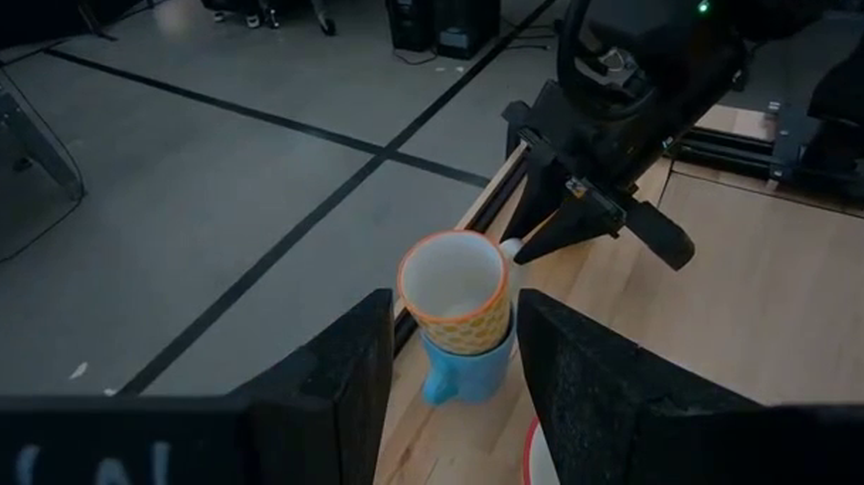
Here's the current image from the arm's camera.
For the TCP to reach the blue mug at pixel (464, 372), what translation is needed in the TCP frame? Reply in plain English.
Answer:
2.5 cm to the right, 19.0 cm down and 23.3 cm forward in the hand's frame.
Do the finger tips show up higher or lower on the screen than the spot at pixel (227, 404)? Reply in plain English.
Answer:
The finger tips are higher in the picture.
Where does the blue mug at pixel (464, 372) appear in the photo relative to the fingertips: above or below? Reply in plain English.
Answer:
The blue mug at pixel (464, 372) appears below the fingertips in the photo.
